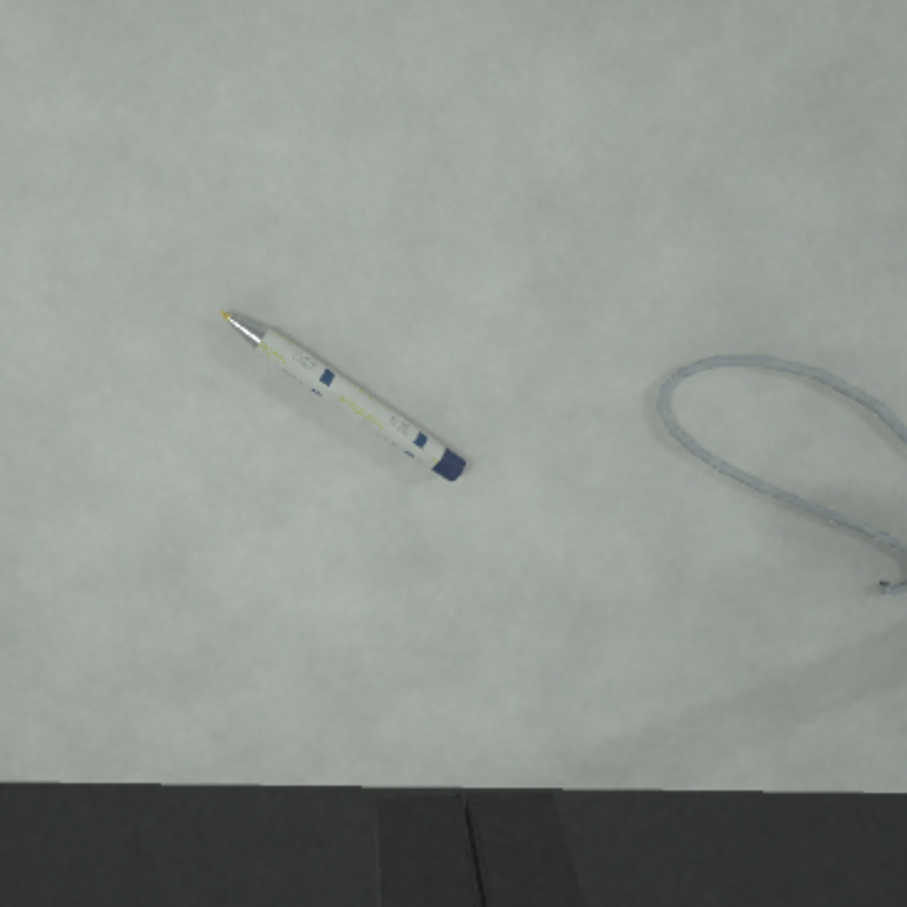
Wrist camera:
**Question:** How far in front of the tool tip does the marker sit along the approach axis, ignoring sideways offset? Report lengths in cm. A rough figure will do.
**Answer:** 24 centimeters

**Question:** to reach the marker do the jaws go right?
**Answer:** No

